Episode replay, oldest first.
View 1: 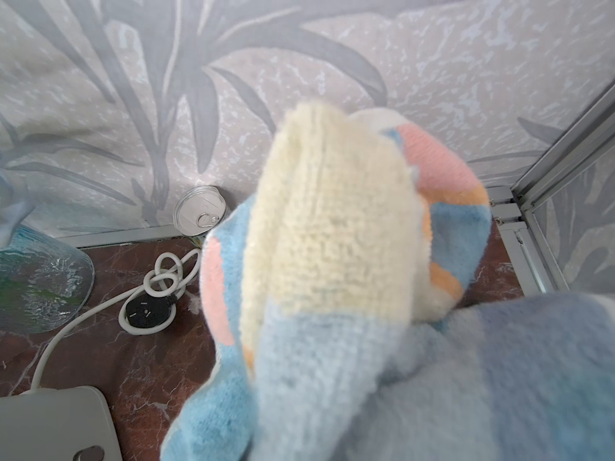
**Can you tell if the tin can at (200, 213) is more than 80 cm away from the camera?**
no

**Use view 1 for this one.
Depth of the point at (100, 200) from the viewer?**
39.1 cm

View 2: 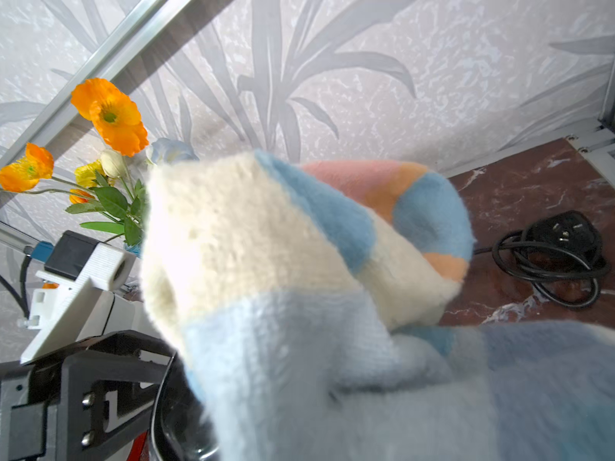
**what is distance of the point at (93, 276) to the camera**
19.8 cm

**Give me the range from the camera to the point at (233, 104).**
41.5 cm

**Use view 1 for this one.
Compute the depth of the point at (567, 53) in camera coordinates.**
24.4 cm

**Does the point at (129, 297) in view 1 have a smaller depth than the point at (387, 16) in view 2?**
no

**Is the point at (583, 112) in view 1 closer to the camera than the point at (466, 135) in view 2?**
yes

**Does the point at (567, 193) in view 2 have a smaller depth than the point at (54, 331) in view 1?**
yes

